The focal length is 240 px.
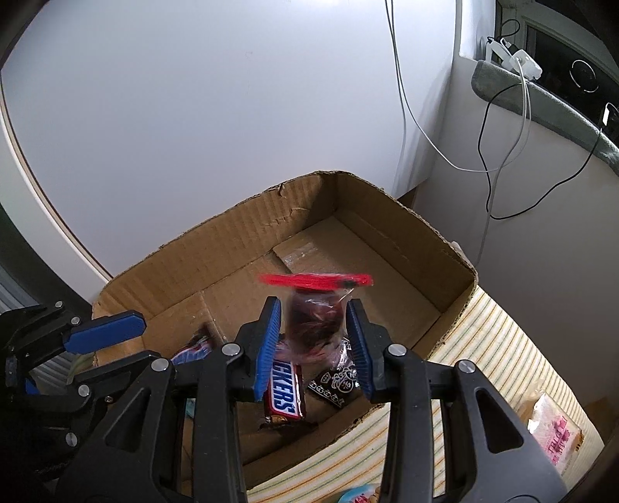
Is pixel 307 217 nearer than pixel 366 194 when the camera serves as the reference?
No

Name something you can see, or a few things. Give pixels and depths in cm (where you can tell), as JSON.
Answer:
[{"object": "pink packet", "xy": [555, 435]}, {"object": "black wrapper", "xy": [335, 385], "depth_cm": 14.3}, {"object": "striped mat", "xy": [499, 341], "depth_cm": 15.3}, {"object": "red-edged packet", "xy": [315, 310], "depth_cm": 10.4}]

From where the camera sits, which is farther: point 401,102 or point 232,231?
point 401,102

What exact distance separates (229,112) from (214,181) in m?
0.068

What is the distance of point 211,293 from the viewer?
202 mm

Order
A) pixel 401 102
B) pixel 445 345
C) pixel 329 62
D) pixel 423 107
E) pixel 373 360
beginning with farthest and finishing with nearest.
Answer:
pixel 423 107, pixel 401 102, pixel 329 62, pixel 445 345, pixel 373 360

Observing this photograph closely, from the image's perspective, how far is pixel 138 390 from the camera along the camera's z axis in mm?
48

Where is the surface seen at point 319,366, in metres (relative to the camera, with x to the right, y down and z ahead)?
(0.006, 0.086, 0.152)

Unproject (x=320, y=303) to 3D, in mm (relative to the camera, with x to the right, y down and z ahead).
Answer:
(4, 27, 106)

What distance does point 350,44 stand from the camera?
0.620 feet

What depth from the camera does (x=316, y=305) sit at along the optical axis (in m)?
0.105

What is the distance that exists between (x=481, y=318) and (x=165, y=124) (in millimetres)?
318

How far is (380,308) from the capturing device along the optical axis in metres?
0.186

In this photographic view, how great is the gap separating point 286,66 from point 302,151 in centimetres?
10.0

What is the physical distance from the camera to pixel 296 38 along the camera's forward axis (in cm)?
15.8

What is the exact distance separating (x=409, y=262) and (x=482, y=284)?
46.9cm

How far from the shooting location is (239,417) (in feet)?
0.431

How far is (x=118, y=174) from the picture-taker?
14.0 centimetres
